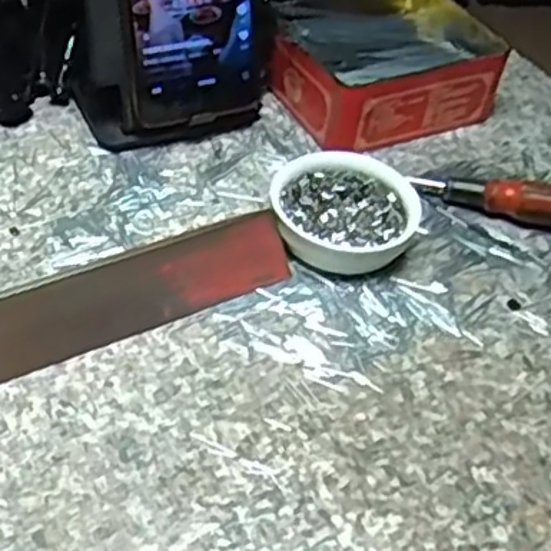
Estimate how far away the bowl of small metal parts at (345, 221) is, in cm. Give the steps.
Edges: (270, 207), (422, 207)
Physical span ≈ 7.7 cm
Apparent span = 422 − 270 = 152 px
Focal length ≈ 850 px
Distance = focal length × physical span ÷ apparent span = 850 × 7.7 ÷ 152 = 43.1 cm
